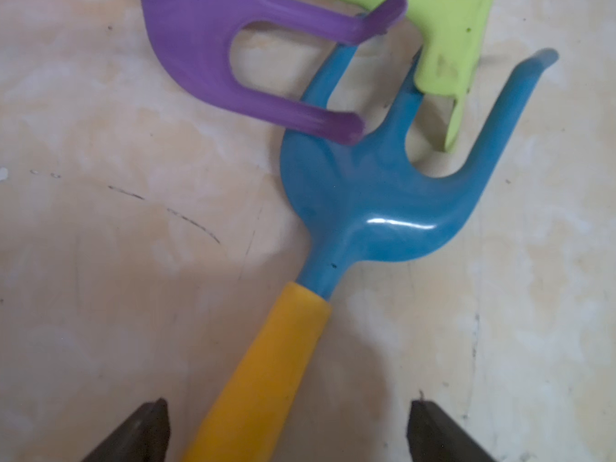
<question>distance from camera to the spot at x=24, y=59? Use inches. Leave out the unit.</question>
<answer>4.8</answer>
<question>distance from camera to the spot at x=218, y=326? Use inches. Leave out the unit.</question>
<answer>4.2</answer>
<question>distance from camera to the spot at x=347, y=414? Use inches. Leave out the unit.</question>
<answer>4.2</answer>
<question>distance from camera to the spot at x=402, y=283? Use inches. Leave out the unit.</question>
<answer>4.8</answer>
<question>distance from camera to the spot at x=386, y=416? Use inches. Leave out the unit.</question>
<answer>4.3</answer>
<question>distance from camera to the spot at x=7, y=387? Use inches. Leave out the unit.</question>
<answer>3.7</answer>
